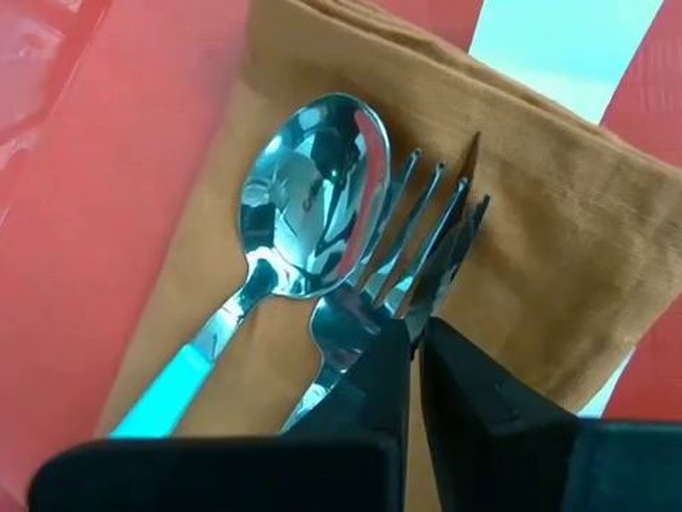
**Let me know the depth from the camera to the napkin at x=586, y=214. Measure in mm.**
98

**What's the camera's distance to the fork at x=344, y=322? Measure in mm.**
125

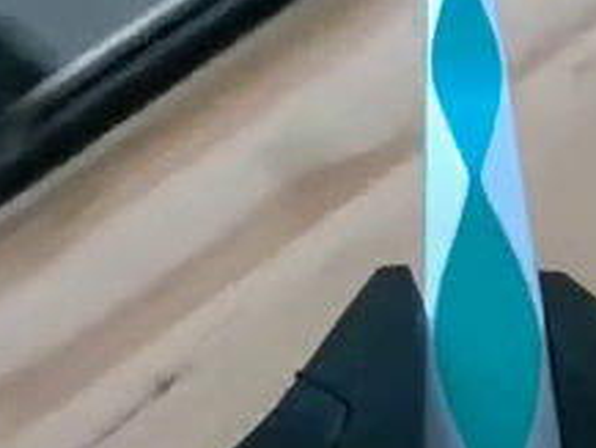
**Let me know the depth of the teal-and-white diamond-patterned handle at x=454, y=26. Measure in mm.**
117

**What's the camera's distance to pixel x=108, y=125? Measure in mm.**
391

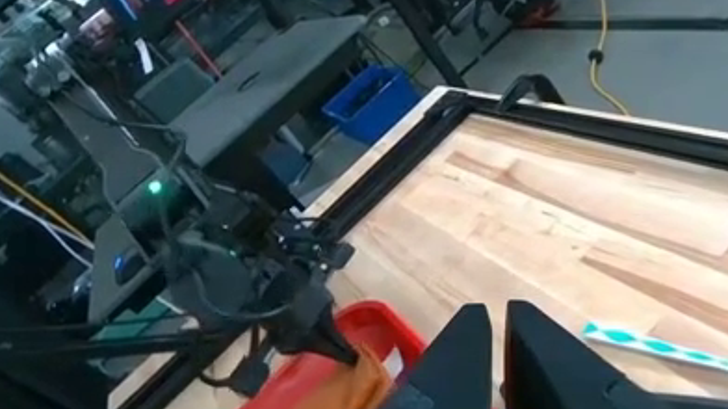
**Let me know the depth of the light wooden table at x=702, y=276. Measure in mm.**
443

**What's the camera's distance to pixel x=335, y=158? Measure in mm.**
3314

